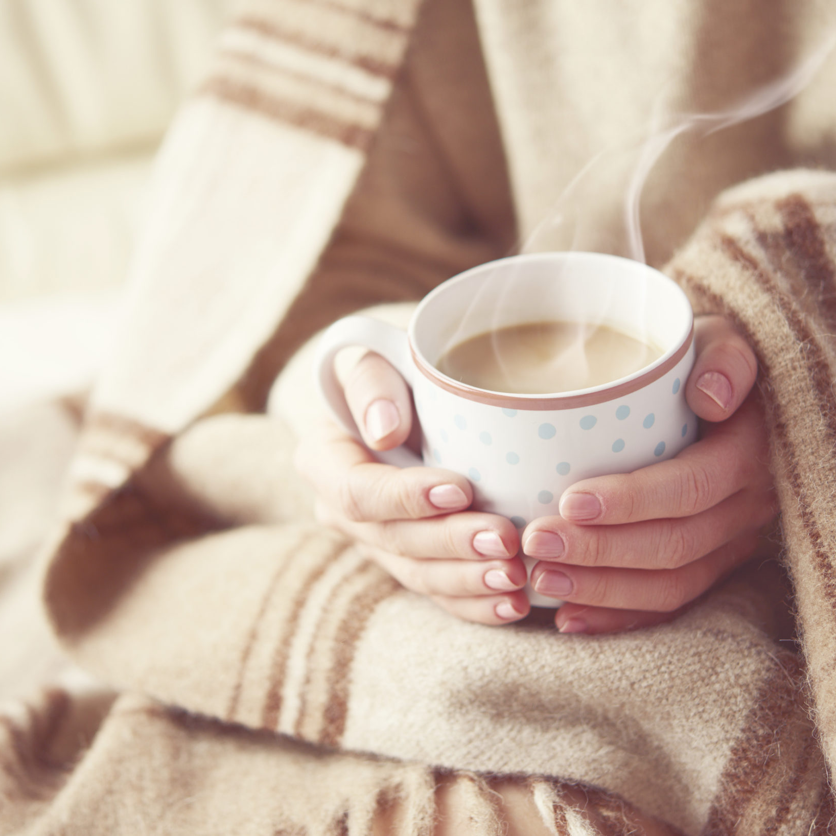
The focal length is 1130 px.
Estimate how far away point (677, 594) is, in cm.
40.4
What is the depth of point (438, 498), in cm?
37.8
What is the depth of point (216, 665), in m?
0.458
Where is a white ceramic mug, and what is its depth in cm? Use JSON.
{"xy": [526, 423], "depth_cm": 34.8}
